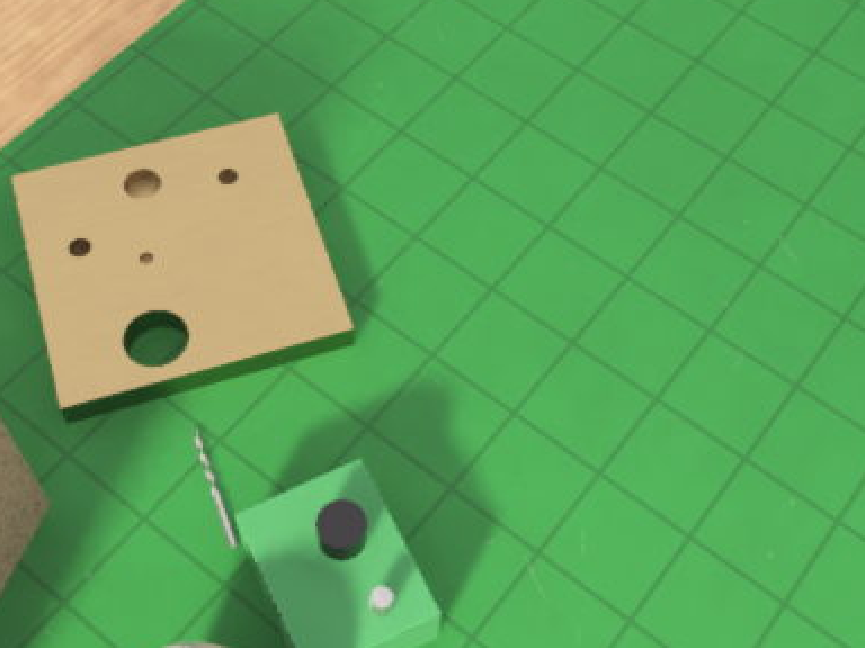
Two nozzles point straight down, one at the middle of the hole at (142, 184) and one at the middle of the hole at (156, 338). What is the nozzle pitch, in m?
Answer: 0.094
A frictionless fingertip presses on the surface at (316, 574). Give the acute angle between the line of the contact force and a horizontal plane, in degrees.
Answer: 90
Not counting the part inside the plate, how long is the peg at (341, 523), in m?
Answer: 0.016
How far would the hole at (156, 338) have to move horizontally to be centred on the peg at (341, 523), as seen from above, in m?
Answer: 0.144
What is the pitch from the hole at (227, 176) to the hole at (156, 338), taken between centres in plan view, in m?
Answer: 0.102
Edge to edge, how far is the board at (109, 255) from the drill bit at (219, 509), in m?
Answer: 0.023
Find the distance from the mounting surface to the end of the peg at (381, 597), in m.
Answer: 0.013
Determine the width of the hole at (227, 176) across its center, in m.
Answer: 0.011
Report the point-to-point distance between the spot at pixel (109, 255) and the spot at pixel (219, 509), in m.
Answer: 0.147
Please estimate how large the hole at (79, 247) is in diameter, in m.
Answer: 0.012
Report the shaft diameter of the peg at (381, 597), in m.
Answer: 0.009
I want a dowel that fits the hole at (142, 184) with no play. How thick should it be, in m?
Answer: 0.020
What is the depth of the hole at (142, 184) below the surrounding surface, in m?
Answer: 0.009
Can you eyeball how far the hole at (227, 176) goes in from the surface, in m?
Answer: 0.007
